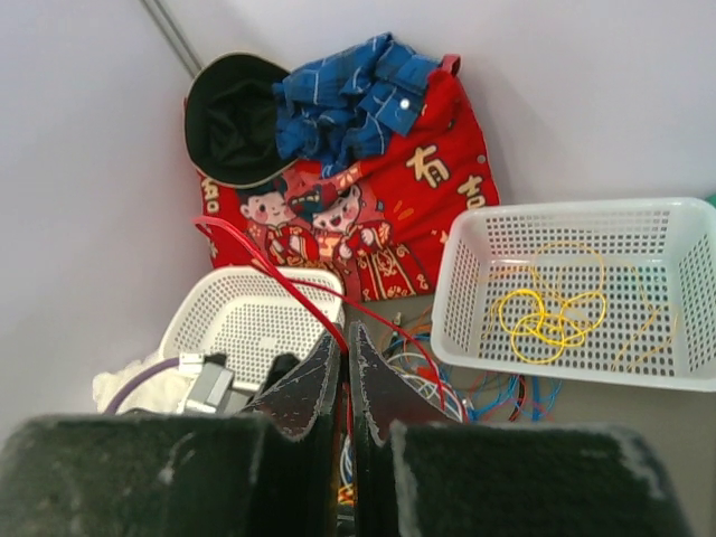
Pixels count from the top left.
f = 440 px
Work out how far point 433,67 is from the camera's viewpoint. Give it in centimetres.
Approximately 62.4 cm
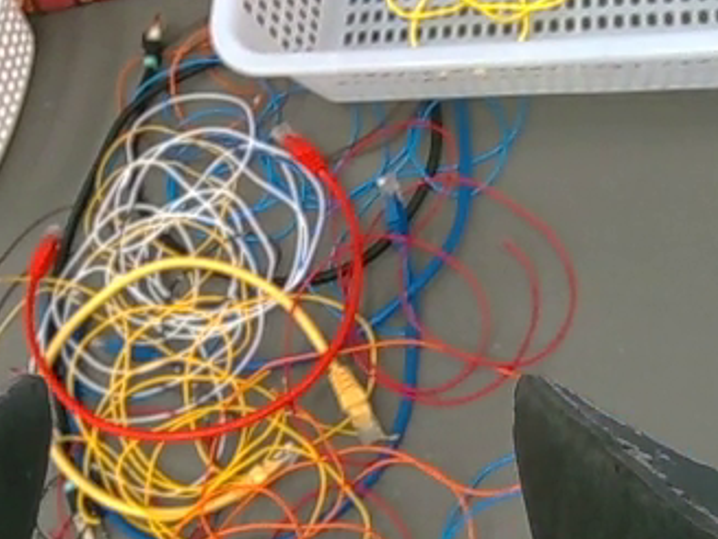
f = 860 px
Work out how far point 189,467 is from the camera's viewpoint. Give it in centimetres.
Approximately 48.5 cm
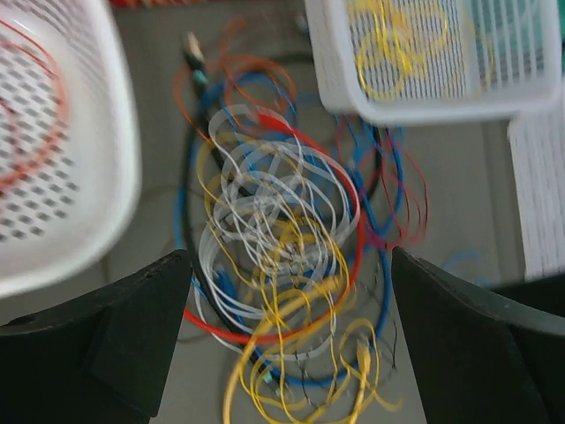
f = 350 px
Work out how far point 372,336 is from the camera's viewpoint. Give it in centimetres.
Approximately 40.4 cm
